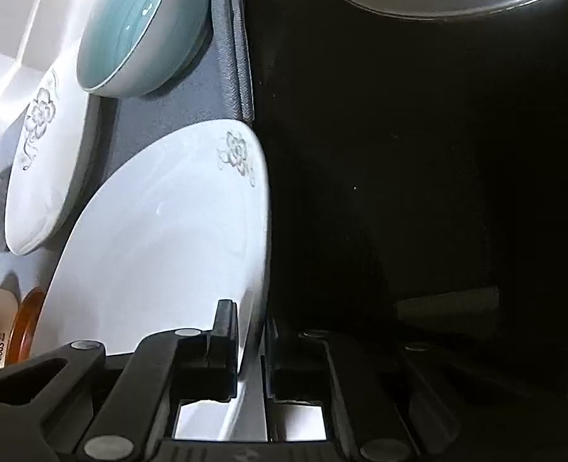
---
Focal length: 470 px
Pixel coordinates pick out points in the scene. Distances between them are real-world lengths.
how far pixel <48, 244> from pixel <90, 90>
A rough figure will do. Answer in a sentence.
distance from pixel <48, 244> to pixel <90, 90> is roughly 19 centimeters
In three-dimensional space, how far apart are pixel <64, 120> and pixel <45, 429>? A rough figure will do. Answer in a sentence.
The real-world distance between pixel <64, 120> and pixel <45, 429> is approximately 43 centimeters.
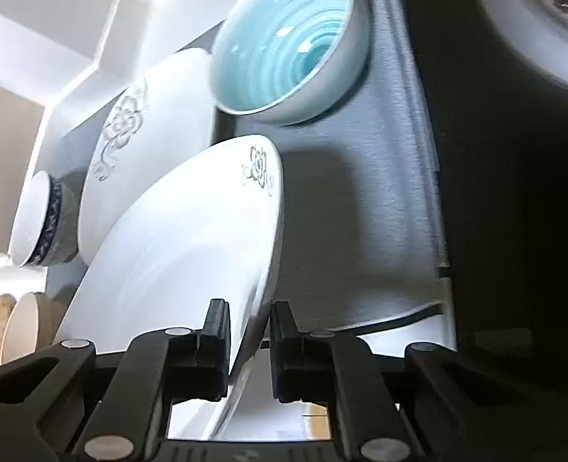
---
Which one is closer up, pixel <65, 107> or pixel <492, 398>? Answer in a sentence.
Of pixel <65, 107> and pixel <492, 398>, the camera is closer to pixel <492, 398>.
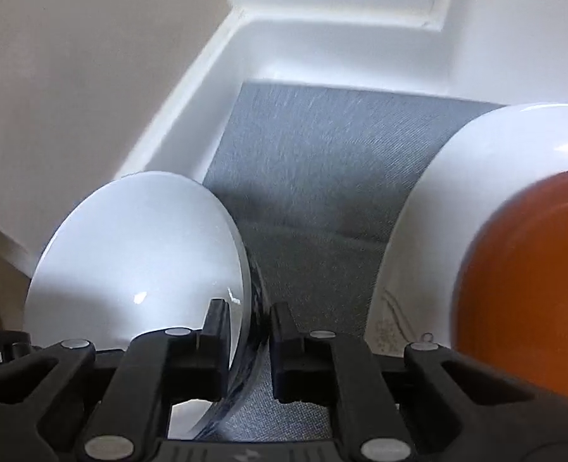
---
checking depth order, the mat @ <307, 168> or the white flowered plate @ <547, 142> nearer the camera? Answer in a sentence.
Looking at the mat @ <307, 168> and the white flowered plate @ <547, 142>, the camera sits closer to the white flowered plate.
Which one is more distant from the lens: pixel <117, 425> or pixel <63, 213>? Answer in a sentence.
From the camera's viewpoint, the farther of pixel <117, 425> and pixel <63, 213> is pixel <63, 213>.
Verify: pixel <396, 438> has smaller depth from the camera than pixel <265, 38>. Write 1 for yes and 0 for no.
1
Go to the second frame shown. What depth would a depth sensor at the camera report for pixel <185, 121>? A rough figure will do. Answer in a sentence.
Relative to the camera, pixel <185, 121> sits at a depth of 39 centimeters.
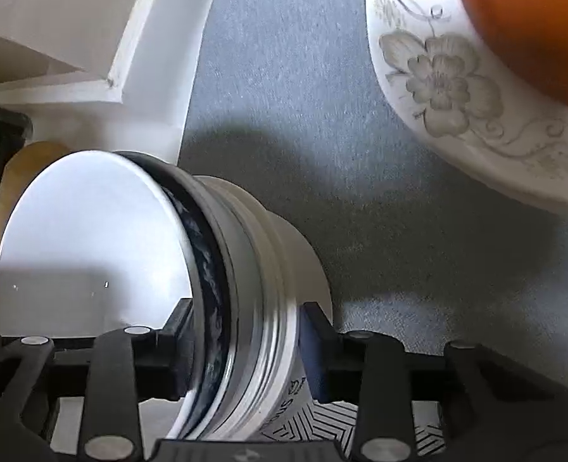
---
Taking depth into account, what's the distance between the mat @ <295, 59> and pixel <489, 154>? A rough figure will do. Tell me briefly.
Straight-line distance, the mat @ <295, 59> to pixel <489, 154>: 13 centimeters.
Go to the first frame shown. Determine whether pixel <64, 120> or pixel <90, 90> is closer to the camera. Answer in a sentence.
Pixel <64, 120> and pixel <90, 90> differ in depth, and the closer of them is pixel <90, 90>.
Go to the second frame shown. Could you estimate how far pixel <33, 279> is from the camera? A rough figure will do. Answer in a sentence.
Pixel <33, 279> is at a depth of 59 centimeters.
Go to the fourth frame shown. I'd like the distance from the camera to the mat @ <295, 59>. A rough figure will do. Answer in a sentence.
The photo places the mat @ <295, 59> at a depth of 24 centimeters.
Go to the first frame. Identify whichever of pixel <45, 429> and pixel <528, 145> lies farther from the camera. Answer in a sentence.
Of pixel <45, 429> and pixel <528, 145>, the one farther from the camera is pixel <528, 145>.
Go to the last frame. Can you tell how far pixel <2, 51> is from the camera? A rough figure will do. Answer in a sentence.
From the lens, pixel <2, 51> is about 26 centimeters away.
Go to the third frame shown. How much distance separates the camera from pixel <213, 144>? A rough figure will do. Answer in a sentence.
As far as I can tell, pixel <213, 144> is 32 centimeters from the camera.
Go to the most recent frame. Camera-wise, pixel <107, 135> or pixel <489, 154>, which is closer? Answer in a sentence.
Of pixel <107, 135> and pixel <489, 154>, the shallower in depth is pixel <489, 154>.
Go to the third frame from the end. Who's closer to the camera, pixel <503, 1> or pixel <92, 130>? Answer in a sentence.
Checking pixel <503, 1> against pixel <92, 130>, the one with less depth is pixel <503, 1>.
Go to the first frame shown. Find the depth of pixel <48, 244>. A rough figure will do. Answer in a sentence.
Pixel <48, 244> sits 40 centimeters from the camera.
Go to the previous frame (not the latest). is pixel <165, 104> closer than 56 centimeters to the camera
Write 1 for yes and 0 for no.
1
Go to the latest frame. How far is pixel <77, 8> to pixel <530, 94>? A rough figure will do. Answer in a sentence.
Pixel <77, 8> and pixel <530, 94> are 25 centimeters apart.
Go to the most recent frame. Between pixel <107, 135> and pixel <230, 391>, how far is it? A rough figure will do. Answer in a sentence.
A straight line from pixel <230, 391> to pixel <107, 135> would be 29 centimeters long.
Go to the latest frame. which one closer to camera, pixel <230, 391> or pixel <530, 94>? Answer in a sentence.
Between pixel <230, 391> and pixel <530, 94>, the lens is nearest to pixel <230, 391>.
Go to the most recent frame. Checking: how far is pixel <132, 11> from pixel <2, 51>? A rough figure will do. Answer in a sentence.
The 3D distance between pixel <132, 11> and pixel <2, 51> comes to 9 centimeters.
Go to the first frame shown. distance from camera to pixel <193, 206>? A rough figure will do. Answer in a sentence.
Pixel <193, 206> has a depth from the camera of 21 centimeters.
